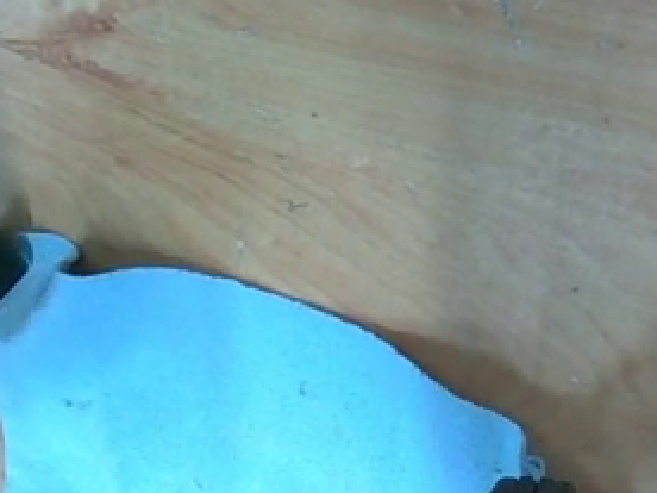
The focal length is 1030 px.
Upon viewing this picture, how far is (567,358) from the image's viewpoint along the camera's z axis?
0.487 feet

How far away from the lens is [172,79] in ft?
0.55

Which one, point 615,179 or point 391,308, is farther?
point 391,308

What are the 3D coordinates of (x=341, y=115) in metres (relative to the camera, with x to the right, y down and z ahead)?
(0.003, -0.019, 0.154)

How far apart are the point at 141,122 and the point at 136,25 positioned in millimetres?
15

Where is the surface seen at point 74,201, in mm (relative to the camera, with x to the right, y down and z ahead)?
(-41, -7, 190)

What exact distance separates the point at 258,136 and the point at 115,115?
0.087 feet

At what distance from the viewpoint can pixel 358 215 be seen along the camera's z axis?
0.522 ft

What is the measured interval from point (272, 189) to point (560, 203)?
4.7cm

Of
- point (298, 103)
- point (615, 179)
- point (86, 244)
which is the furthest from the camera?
point (86, 244)

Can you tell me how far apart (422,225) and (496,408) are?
0.03 meters

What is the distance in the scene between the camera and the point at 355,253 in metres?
0.16

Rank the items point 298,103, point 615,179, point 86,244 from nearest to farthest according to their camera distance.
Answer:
1. point 615,179
2. point 298,103
3. point 86,244

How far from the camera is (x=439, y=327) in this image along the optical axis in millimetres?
159

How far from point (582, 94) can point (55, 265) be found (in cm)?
10.4

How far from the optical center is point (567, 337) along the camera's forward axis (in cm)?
14.7

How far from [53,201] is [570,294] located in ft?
0.31

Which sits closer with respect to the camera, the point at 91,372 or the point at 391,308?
the point at 391,308

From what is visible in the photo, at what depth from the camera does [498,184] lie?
0.14m

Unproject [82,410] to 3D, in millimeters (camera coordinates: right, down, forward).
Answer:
(-45, 32, 208)

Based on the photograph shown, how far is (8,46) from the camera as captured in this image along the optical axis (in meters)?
0.18

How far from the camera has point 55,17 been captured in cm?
17.5
